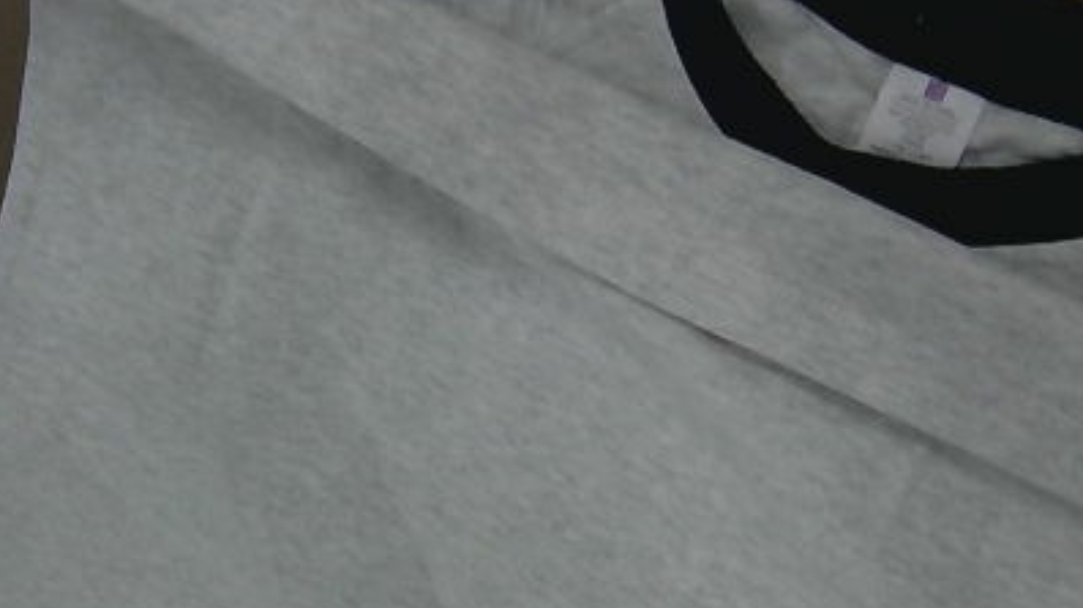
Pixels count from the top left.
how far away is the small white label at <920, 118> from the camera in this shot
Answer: Its depth is about 332 millimetres.
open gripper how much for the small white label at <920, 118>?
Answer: Roughly 26 millimetres.
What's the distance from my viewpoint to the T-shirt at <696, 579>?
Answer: It's about 371 millimetres away.
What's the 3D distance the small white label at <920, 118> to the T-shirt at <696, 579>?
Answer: Best guess: 144 millimetres.
